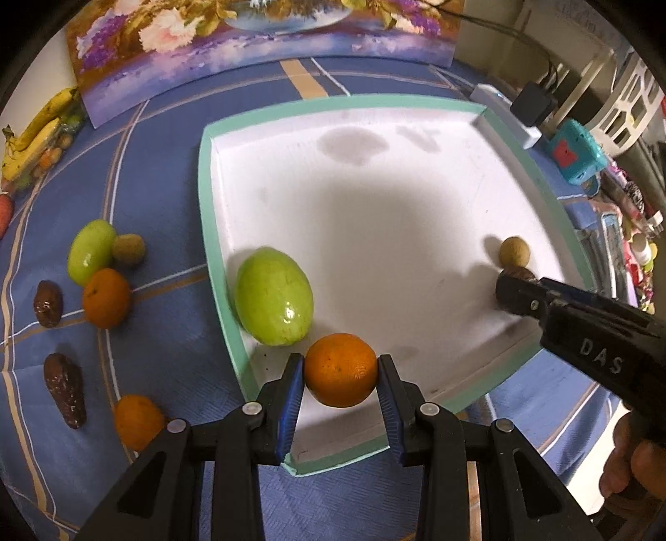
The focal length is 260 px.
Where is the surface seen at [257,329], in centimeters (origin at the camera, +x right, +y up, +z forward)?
(-3.5, -1.6, 10.9)

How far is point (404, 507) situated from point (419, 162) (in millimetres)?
254

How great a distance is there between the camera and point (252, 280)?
11.1 centimetres

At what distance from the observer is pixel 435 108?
191 millimetres

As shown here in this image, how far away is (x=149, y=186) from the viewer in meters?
0.156

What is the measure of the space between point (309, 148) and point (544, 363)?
10.08 inches

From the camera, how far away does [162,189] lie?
0.511 ft

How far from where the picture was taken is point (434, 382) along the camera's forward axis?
0.457ft

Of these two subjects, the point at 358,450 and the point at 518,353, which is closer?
the point at 358,450

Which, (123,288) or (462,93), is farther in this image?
(462,93)

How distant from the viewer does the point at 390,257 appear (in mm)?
157

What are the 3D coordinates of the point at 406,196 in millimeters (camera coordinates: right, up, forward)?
(51, 71, 173)

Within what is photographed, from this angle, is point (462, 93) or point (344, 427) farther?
point (462, 93)

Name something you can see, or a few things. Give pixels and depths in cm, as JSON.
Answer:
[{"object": "green fruit", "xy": [272, 301], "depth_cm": 10.9}, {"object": "blue tabletop", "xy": [175, 341], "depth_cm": 13.0}, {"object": "white tray", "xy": [208, 199], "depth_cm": 13.2}]

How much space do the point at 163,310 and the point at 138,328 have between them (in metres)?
0.023

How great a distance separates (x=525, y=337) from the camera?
0.154 metres

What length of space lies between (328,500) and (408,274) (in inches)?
5.84

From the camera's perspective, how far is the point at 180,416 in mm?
117
